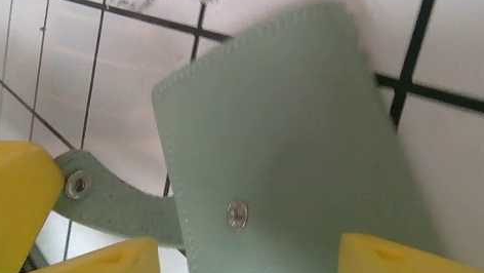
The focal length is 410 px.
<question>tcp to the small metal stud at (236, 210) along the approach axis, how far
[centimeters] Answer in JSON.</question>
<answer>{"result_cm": 4}</answer>
